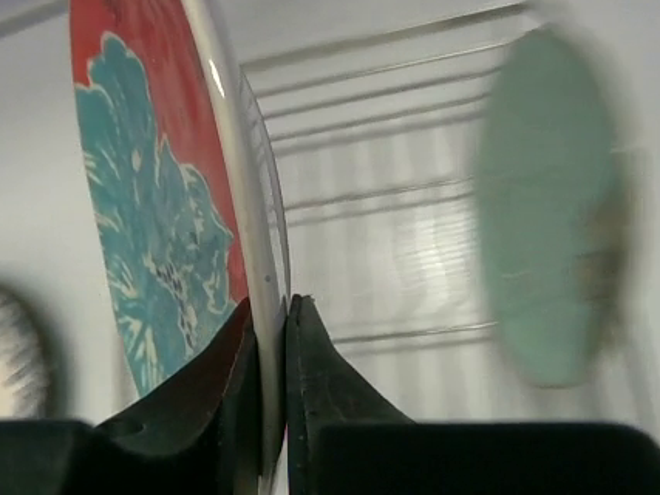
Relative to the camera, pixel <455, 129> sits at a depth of 48.8 cm.
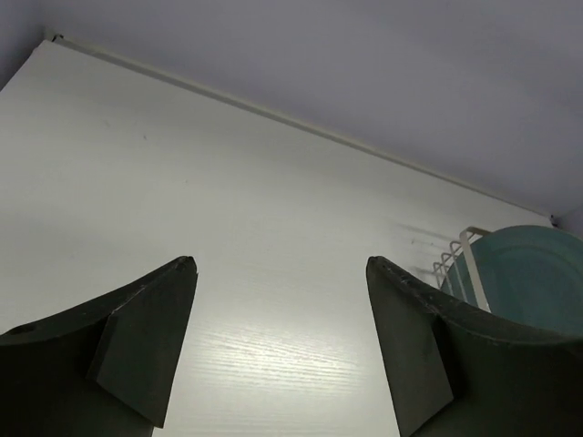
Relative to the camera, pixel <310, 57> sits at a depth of 60.7 cm.
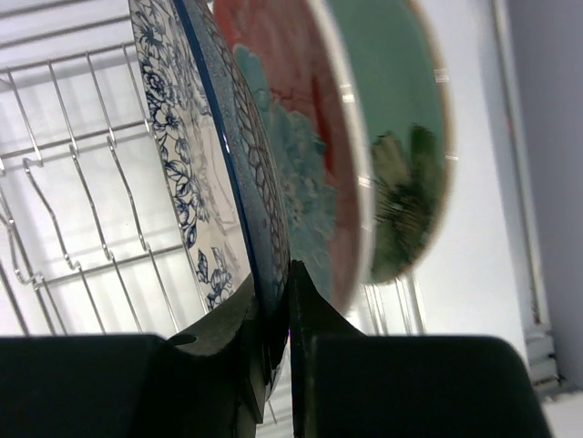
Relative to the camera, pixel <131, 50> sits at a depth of 31.1 cm.
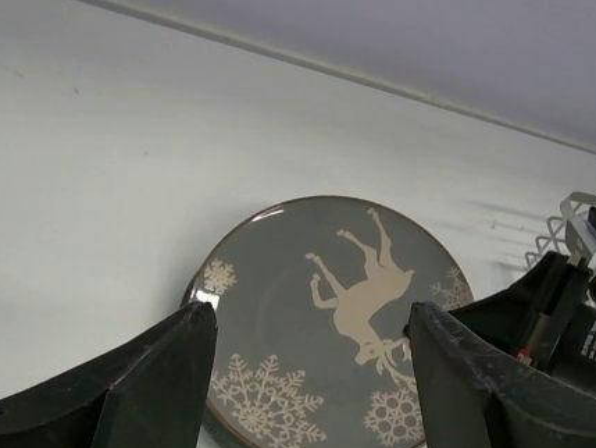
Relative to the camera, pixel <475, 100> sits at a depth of 77.6 cm.
